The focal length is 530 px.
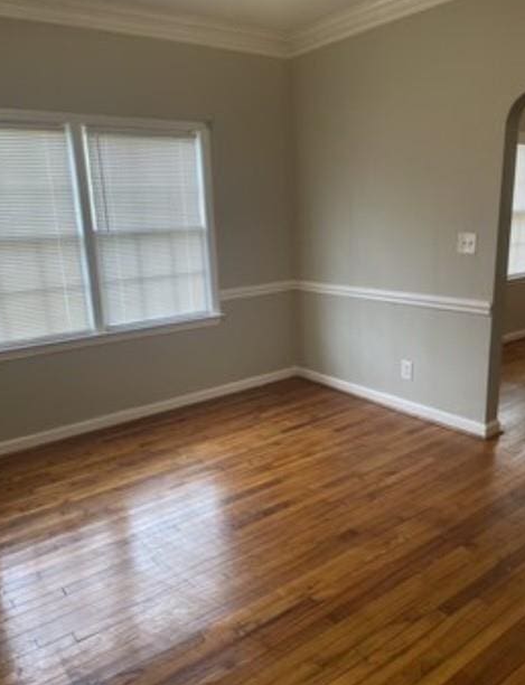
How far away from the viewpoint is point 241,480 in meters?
3.00

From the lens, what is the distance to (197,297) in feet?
13.4

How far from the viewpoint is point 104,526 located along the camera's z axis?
8.59ft

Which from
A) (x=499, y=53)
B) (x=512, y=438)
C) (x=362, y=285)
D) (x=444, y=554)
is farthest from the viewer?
(x=362, y=285)

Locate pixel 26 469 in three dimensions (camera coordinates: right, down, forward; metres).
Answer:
(-1.43, 0.77, 3.22)

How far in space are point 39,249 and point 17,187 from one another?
0.38 metres

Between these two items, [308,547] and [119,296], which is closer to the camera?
[308,547]

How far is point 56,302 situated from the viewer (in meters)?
3.47

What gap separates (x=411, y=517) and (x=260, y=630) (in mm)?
993

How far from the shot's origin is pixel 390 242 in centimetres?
368

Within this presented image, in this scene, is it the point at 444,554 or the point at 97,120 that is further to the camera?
the point at 97,120

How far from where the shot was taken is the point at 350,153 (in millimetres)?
3843

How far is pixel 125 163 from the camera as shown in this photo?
3.58m

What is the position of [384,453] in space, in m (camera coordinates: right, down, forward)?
(0.74, 0.68, 3.22)

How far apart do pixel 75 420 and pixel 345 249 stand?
7.62 feet

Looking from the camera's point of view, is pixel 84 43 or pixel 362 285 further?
pixel 362 285

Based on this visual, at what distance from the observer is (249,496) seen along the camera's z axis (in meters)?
2.83

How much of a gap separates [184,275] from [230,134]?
3.62 ft

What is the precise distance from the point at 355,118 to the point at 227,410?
2.32 m

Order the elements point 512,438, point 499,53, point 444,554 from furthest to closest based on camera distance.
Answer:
1. point 512,438
2. point 499,53
3. point 444,554

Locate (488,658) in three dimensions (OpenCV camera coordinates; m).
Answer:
(0.74, 1.04, 1.74)

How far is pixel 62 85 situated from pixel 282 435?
2.61 metres

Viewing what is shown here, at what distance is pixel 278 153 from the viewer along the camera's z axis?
4.26 m
